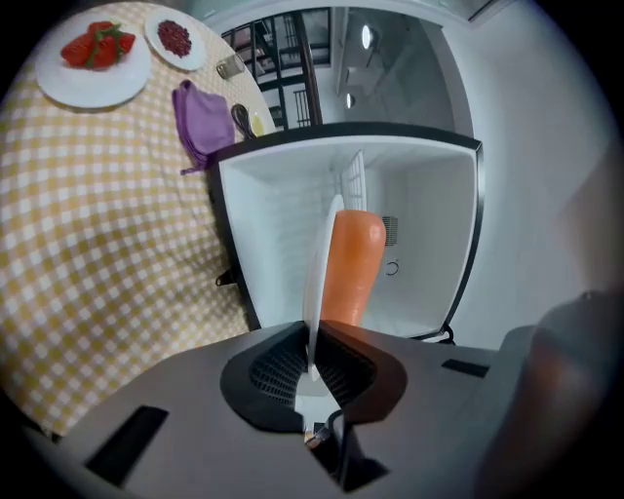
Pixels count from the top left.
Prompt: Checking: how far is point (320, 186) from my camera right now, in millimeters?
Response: About 359 mm

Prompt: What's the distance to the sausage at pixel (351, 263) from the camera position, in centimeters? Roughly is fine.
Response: About 11 cm

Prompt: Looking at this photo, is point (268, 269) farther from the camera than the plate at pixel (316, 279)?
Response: Yes

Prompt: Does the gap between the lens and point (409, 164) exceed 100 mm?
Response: Yes

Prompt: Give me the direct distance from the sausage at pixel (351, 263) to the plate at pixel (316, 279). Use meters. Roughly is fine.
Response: About 0.03 m

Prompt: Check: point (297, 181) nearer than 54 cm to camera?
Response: Yes

